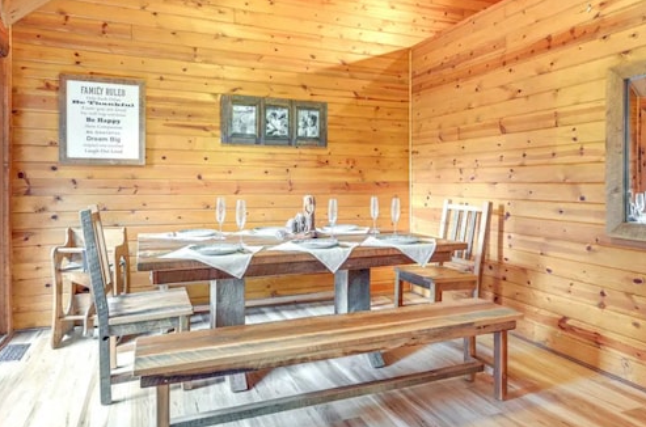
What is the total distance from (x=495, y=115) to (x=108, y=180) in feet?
9.65

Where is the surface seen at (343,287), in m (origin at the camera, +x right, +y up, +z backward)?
(0.13, -0.45, -2.81)

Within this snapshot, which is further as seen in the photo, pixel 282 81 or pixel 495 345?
pixel 282 81

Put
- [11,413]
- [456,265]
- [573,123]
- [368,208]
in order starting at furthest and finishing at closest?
[368,208], [456,265], [573,123], [11,413]

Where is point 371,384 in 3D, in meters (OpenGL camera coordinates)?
(0.21, -0.76, -2.05)

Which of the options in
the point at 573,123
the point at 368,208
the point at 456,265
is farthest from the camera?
the point at 368,208

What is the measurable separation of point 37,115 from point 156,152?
0.84m

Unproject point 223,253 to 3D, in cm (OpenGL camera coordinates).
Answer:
(-48, -19, -220)

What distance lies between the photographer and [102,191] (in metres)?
3.42

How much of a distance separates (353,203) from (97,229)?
2.30m

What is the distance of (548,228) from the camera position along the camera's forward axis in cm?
297

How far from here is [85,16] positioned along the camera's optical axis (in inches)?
131

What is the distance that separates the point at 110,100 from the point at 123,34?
52 cm

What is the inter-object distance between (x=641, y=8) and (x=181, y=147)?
3097 millimetres

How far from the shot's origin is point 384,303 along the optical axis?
4043mm

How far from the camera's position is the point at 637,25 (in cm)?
240

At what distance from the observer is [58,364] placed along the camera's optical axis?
8.83ft

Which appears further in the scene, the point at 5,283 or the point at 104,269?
the point at 5,283

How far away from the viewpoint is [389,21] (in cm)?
428

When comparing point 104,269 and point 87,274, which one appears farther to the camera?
point 87,274

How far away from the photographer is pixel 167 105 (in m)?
3.56

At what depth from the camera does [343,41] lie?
4.11m

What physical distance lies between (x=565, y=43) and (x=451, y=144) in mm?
1214
